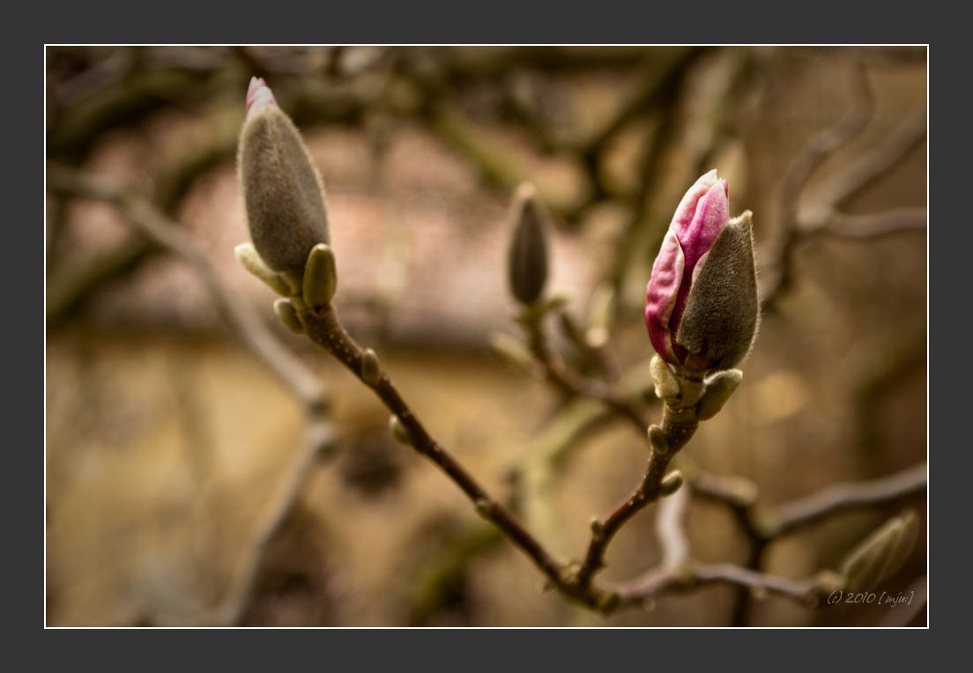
Operator: The fuzzy bud casing at (703, 283) is bigger or the brown branch at (434, 452) is bigger?
Robot: the brown branch
Operator: Hey, how wide's the fuzzy bud casing at (703, 283) in m?
Robot: 0.020 meters
Operator: Which is closer to where the photo was taken from, the brown branch at (434, 452) or the fuzzy bud casing at (703, 283)?
Robot: the fuzzy bud casing
